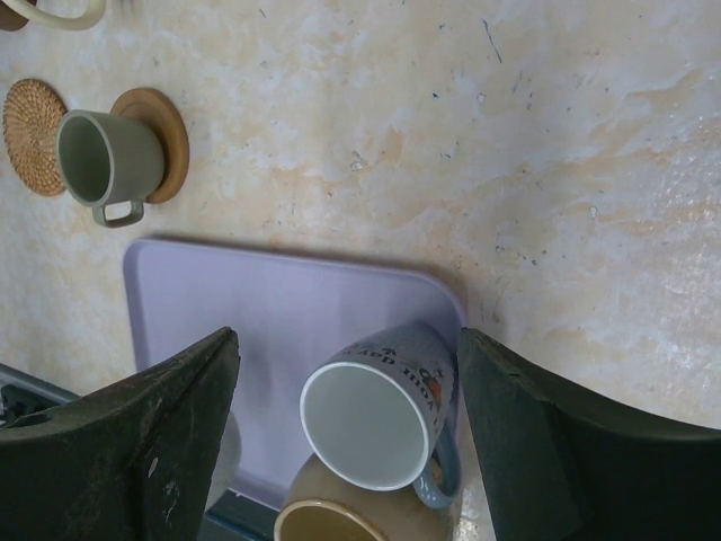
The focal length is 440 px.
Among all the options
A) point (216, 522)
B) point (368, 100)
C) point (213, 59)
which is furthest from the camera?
point (216, 522)

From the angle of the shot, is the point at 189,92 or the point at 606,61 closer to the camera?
the point at 606,61

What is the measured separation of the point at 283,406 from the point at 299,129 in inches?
8.34

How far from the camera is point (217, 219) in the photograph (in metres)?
0.342

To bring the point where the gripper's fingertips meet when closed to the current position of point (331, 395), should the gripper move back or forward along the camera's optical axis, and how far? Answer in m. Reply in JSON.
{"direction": "forward", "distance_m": 0.066}

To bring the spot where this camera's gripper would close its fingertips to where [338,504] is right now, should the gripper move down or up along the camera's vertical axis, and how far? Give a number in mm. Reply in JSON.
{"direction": "down", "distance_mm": 99}

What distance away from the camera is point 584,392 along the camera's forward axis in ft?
0.295

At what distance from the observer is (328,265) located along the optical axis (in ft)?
0.989

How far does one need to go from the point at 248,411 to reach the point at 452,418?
0.590 ft

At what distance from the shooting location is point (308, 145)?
11.50 inches

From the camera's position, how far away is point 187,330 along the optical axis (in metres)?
0.385

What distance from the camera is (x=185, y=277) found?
14.57 inches

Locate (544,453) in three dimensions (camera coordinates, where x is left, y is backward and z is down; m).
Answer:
(-0.034, -0.082, 0.033)

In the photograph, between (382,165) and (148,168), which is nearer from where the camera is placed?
(382,165)

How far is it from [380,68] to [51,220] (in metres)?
0.383

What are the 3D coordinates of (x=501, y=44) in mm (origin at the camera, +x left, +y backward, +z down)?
(-73, -227, -119)

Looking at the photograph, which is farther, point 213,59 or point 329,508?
point 213,59

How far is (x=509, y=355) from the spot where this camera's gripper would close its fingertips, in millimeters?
55

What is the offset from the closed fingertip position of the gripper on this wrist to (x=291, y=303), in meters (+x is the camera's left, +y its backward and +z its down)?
(0.047, -0.176, 0.002)

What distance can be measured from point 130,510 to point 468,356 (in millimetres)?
96

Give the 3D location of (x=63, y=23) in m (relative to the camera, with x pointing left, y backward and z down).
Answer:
(0.203, -0.298, -0.171)

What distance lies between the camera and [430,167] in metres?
0.258

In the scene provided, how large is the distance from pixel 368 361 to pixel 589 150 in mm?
152

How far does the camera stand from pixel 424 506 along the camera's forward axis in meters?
0.243

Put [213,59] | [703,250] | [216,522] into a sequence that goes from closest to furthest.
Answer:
[703,250] < [213,59] < [216,522]

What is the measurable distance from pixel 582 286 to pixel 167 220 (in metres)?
0.315

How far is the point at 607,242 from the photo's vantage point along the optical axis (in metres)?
0.225
